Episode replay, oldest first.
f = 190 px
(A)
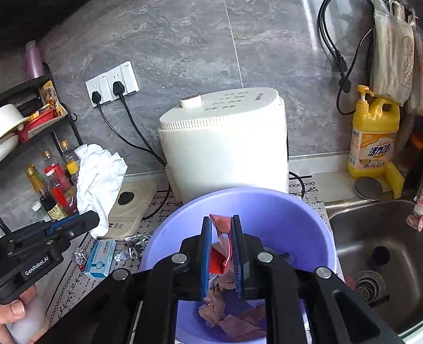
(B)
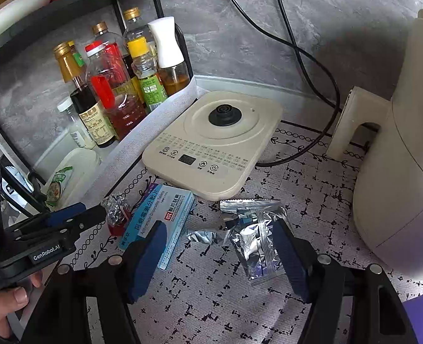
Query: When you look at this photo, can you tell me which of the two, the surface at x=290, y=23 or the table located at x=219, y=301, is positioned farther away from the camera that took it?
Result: The surface at x=290, y=23
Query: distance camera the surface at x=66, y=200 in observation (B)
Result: Around 27.4 cm
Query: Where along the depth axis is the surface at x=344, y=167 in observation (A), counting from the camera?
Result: Around 45.2 cm
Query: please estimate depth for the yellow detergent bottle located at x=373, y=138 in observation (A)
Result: Around 33.2 cm
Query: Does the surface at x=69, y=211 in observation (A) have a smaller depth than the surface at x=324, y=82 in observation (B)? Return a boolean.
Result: False
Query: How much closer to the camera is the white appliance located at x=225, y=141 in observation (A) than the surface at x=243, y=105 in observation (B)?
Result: 9.5 cm
